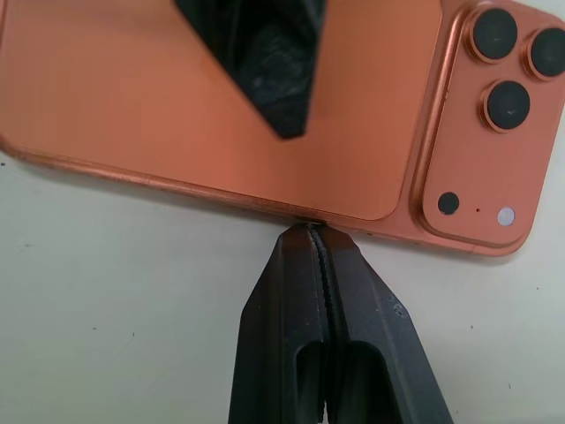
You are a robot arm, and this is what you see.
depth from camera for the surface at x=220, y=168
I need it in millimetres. 90 millimetres
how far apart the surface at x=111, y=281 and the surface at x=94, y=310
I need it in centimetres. 0.9 centimetres
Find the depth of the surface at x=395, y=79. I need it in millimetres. 93 millimetres
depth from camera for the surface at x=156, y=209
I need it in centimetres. 9.5 centimetres
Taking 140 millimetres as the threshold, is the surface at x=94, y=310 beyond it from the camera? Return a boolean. false
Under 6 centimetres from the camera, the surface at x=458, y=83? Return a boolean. false
